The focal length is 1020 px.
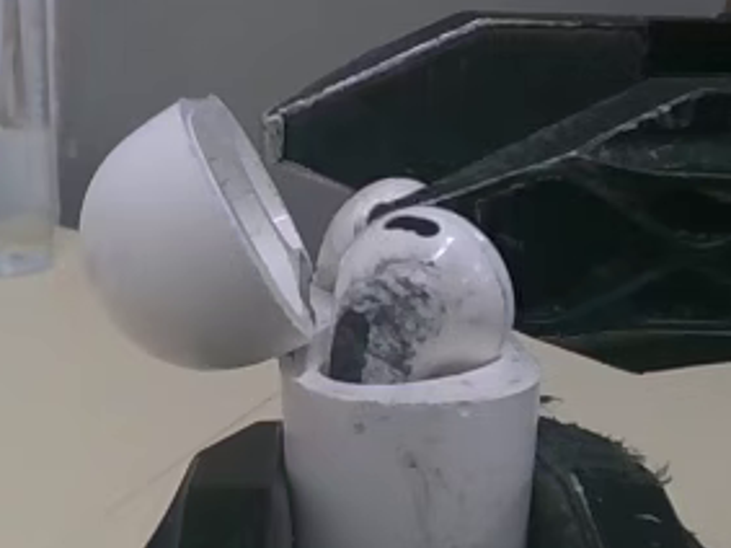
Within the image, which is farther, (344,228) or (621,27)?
(621,27)

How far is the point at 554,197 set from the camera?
0.285ft

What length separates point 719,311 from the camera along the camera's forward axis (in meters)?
0.093

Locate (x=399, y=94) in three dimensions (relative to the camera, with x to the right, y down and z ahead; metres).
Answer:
(0.003, -0.019, 0.110)

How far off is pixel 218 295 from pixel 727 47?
81mm

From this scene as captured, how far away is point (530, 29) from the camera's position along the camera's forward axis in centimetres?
11.8

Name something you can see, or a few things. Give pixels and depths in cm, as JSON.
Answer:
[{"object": "earbud case", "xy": [411, 518], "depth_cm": 7.5}]

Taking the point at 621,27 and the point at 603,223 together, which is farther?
the point at 621,27

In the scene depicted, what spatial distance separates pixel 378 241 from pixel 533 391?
1.6cm

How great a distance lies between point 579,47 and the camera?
0.110 meters

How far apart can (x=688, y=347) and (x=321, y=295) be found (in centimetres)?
3.7

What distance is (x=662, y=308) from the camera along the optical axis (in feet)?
0.301

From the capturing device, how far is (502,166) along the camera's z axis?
0.289 ft

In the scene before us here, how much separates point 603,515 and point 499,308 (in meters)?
0.017

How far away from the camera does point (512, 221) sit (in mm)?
87

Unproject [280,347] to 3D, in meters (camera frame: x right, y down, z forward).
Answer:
(-0.007, 0.006, 0.080)

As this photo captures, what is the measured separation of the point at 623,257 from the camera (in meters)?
0.089
